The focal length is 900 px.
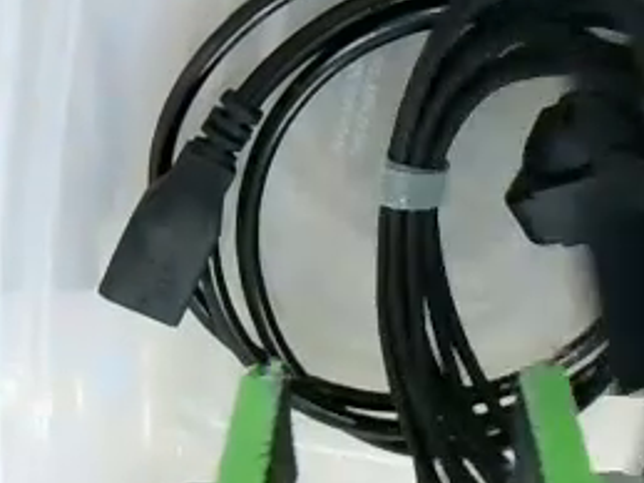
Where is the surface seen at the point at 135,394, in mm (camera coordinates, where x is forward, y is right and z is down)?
(278, -59, 48)

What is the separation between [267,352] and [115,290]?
0.056m

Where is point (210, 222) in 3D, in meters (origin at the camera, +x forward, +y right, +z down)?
(0.224, -0.028, -0.004)

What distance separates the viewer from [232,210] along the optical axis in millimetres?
254

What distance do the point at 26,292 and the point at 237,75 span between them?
0.090 meters

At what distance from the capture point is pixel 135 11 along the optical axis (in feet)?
0.717

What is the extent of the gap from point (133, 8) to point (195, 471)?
0.159 meters

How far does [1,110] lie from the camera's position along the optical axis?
143 mm

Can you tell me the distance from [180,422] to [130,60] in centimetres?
12.5

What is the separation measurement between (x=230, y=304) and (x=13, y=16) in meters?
0.132

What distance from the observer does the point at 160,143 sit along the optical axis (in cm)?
23.1

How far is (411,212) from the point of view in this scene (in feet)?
0.571

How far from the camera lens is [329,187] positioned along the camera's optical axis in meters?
0.254

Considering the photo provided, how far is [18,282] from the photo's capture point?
167mm

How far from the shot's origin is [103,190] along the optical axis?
22.9 cm

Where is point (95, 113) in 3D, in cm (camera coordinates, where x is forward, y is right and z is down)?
(22.1, -5.7, -3.2)

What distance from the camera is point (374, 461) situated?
0.301m

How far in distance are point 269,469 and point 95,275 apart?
0.123 metres
